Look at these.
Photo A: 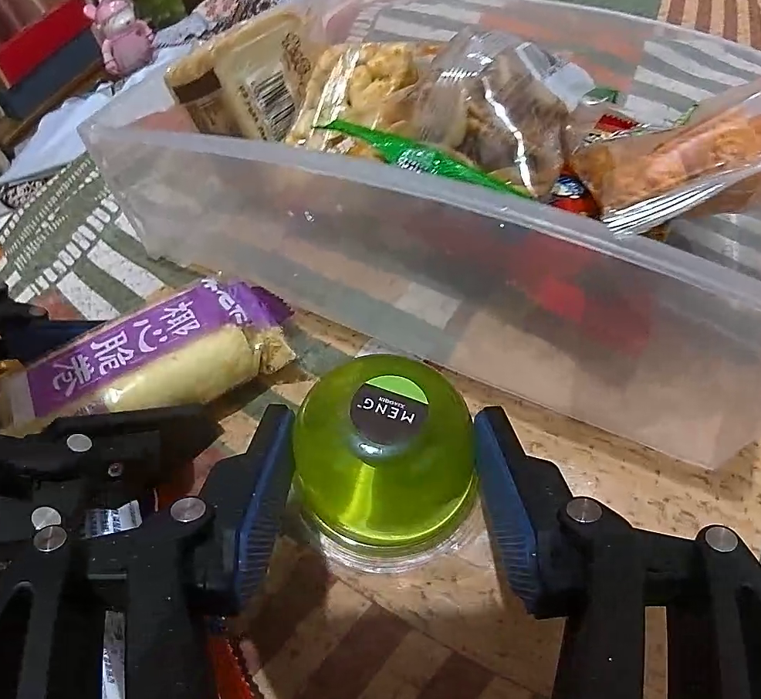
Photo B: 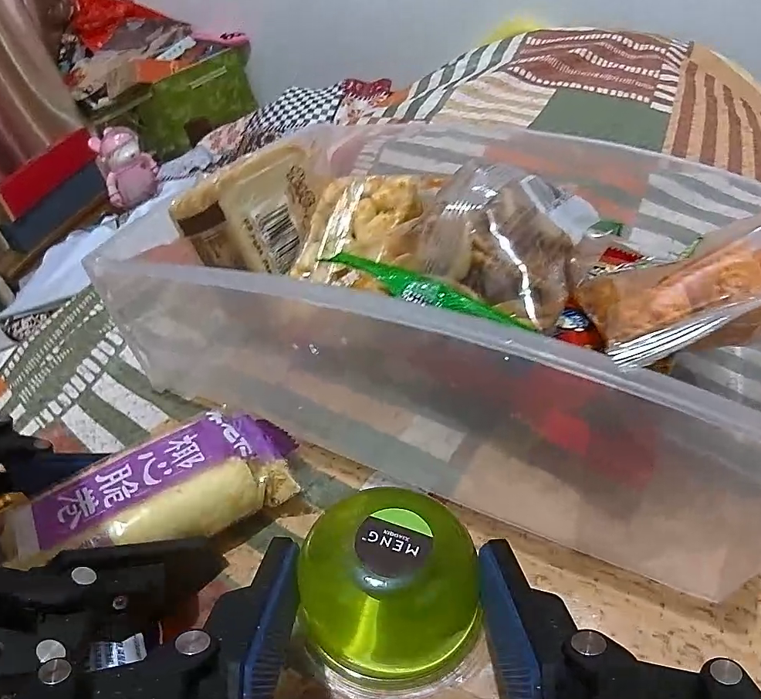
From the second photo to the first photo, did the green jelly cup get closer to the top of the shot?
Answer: Yes
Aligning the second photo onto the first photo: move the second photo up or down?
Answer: Up
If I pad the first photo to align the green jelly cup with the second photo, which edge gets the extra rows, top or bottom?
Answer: Top
